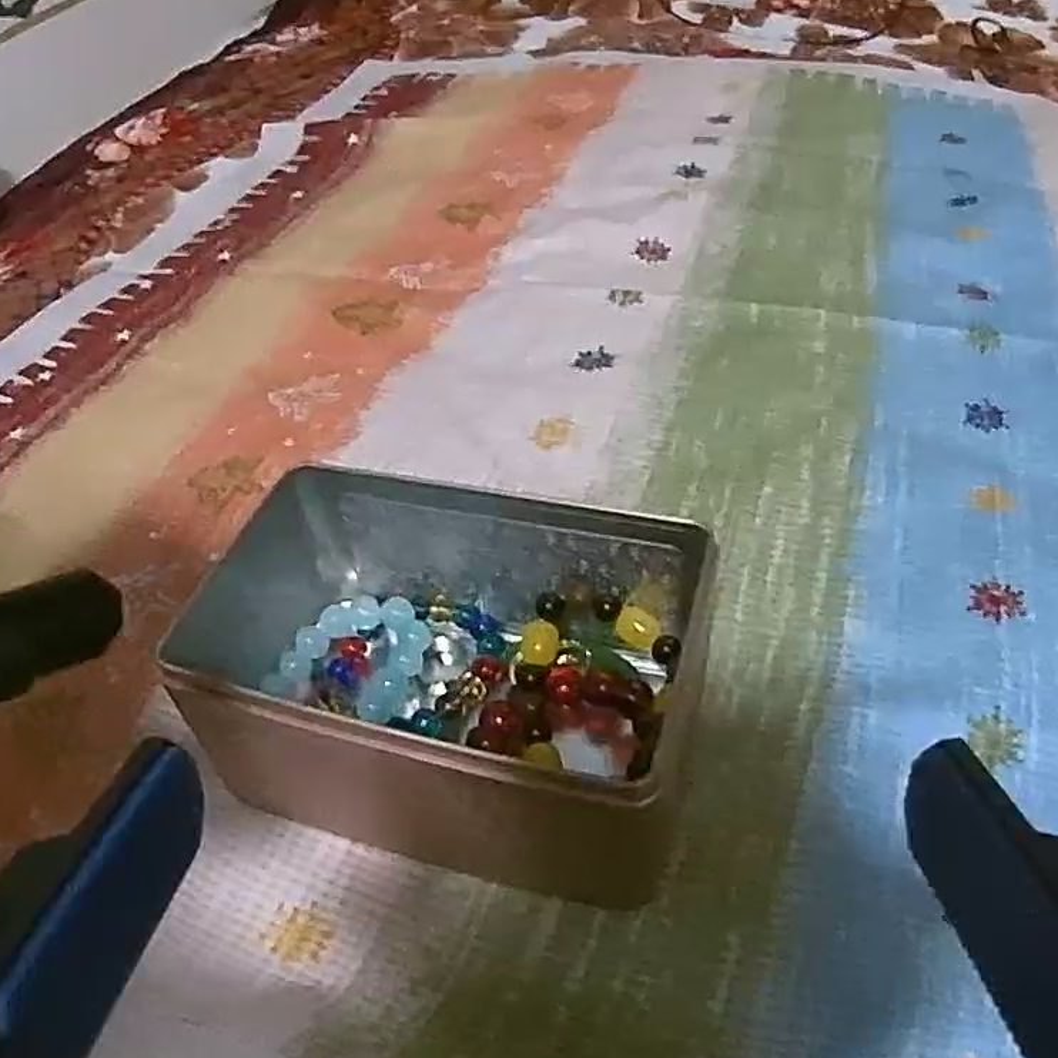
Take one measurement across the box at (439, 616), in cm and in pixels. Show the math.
Physical size: about 11.5 cm
Endpoints: (398, 852), (462, 488)
Size in pixels = sqrt((462 - 398)^2 + (852 - 488)^2) = 370 px
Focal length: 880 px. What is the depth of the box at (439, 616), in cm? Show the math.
Distance from the camera = focal length * physical size / size in pixels = 880 * 11.5 / 370 = 27.4 cm
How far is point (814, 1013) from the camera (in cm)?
19.9
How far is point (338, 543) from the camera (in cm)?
30.7
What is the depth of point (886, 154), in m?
0.577
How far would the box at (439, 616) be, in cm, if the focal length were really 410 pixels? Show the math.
Distance from the camera = focal length * physical size / size in pixels = 410 * 11.5 / 370 = 12.7 cm
